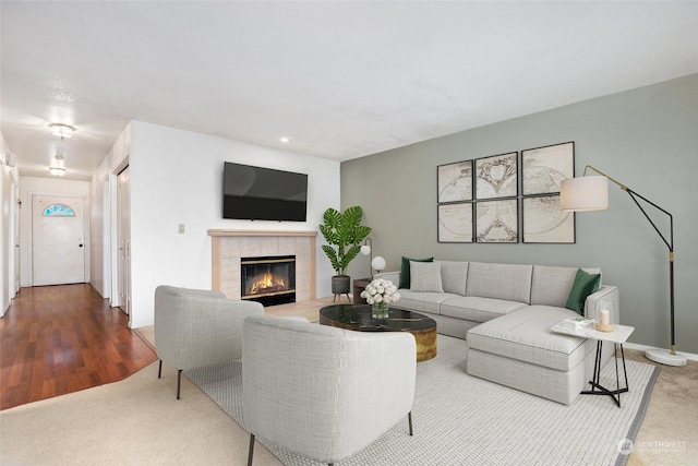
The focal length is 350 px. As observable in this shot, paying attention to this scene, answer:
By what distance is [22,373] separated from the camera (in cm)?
281

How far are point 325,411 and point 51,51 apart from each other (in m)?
3.24

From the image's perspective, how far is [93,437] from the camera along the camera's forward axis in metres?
1.95

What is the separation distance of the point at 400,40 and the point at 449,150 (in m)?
2.60

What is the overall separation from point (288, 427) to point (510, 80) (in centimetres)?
332

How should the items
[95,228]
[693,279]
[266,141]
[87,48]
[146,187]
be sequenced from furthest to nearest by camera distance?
[95,228] → [266,141] → [146,187] → [693,279] → [87,48]

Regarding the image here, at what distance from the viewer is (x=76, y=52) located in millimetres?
2635

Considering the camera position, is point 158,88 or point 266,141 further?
point 266,141

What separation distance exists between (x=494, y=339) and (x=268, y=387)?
1.85 meters

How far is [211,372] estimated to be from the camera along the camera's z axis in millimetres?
2848

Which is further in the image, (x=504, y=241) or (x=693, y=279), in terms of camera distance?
(x=504, y=241)

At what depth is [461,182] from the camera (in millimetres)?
4746

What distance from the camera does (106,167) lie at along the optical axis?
596 centimetres

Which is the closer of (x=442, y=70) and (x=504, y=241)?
(x=442, y=70)

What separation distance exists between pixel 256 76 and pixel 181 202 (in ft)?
7.46

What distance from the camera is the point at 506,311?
3434 mm

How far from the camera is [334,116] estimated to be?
13.5ft

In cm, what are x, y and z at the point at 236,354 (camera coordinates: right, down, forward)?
(-84, 91, 258)

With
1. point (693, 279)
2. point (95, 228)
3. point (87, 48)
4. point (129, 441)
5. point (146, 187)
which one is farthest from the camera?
point (95, 228)

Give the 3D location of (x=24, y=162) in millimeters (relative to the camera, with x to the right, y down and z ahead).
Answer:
(-5902, -1290, 6281)

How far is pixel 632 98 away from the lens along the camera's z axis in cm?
340

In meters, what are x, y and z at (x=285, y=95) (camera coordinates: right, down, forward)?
(-0.65, -1.39, 3.50)

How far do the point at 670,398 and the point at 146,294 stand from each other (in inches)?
200
